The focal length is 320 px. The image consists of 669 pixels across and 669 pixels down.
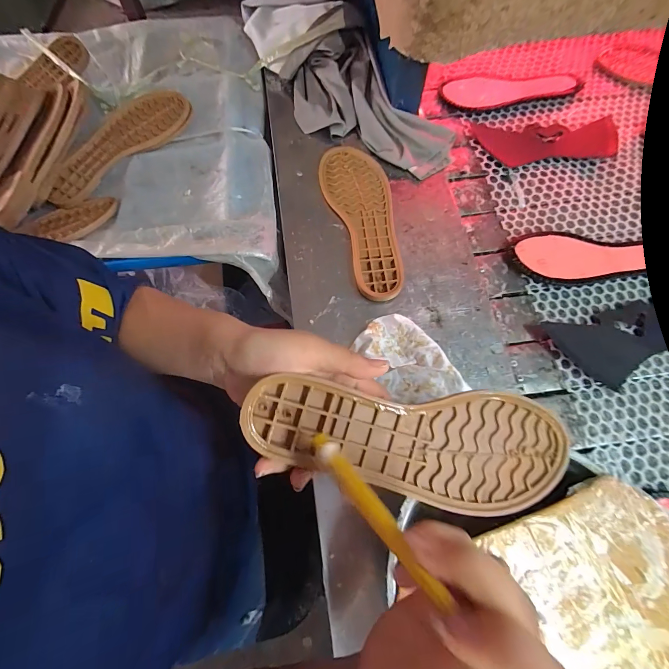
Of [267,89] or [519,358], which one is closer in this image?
[519,358]

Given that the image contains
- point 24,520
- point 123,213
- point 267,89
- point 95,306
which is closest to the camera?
point 24,520

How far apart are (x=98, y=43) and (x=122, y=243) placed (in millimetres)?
447

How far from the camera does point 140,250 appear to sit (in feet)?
1.295

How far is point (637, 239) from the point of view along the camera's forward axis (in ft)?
1.448

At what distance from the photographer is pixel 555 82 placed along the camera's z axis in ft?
1.742

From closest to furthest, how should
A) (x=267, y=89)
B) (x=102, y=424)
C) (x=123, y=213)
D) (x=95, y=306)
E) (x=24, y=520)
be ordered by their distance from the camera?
(x=24, y=520) < (x=102, y=424) < (x=95, y=306) < (x=123, y=213) < (x=267, y=89)

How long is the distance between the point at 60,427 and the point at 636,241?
0.645m

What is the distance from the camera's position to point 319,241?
16.58 inches

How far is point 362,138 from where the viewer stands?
47.8 centimetres

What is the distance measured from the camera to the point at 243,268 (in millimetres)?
413

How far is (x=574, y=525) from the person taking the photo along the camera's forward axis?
0.833 ft

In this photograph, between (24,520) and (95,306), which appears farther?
(95,306)

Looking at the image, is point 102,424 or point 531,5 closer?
point 102,424

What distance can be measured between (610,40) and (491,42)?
0.390 meters

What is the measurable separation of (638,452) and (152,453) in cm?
48.8

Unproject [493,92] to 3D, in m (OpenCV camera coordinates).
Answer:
(0.262, -0.399, 0.535)

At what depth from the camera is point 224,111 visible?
0.508 m

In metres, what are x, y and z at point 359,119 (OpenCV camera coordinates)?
(0.037, -0.321, 0.484)

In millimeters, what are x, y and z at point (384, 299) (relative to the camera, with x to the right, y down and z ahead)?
(59, -41, 386)

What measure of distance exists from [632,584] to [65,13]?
155.6 centimetres

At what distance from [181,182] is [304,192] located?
0.586ft

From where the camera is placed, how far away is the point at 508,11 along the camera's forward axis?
1.139 ft
